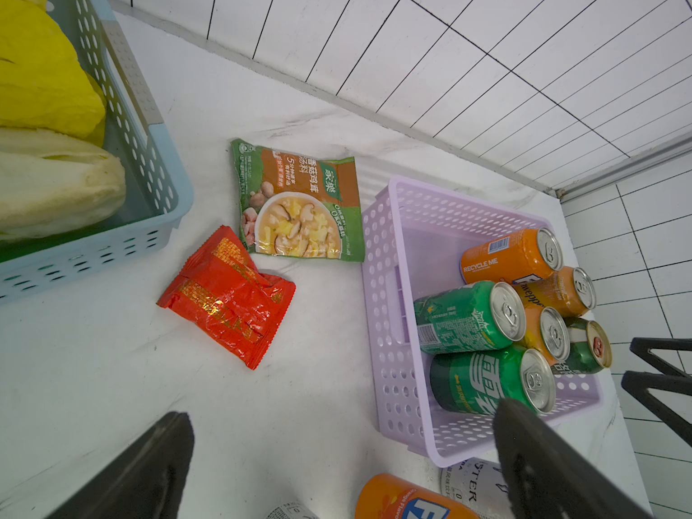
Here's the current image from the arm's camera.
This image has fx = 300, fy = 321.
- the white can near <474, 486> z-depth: 0.297 meters
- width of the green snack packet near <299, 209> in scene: 0.143 meters
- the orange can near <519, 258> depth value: 0.378 meters
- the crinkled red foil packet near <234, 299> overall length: 0.098 meters
